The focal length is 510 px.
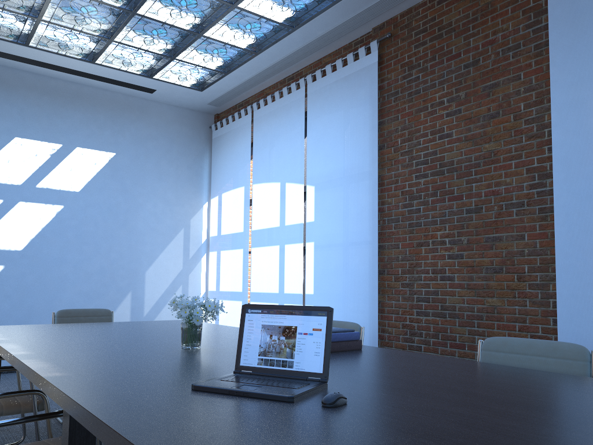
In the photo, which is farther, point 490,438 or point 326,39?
point 326,39

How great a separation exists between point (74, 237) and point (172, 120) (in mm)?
2397

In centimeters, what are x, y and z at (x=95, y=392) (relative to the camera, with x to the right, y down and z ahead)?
(-66, 49, 168)

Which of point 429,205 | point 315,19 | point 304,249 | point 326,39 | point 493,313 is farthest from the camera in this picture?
point 304,249

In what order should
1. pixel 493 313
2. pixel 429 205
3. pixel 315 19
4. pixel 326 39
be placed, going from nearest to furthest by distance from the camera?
pixel 493 313, pixel 429 205, pixel 315 19, pixel 326 39

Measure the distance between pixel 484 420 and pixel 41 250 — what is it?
679 centimetres

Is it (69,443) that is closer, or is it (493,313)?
(69,443)

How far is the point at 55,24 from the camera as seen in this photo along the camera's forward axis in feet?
18.6

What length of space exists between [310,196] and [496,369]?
4220 millimetres

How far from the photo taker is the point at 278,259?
671cm

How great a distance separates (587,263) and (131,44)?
5.38m

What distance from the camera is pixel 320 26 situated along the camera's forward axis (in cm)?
564

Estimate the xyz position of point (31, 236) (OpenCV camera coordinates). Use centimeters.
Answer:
(-353, -8, 684)

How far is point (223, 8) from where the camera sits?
5323 millimetres

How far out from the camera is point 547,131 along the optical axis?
13.1 feet

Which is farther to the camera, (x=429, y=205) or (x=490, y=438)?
(x=429, y=205)

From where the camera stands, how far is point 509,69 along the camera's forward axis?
429 centimetres

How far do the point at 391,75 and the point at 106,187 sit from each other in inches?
174

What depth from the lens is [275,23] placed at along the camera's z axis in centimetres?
559

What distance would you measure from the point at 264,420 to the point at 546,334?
3245mm

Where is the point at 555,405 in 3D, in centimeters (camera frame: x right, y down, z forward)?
(79, 50, 157)

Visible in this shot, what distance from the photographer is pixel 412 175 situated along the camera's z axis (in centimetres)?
506

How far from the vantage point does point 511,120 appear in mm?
4247
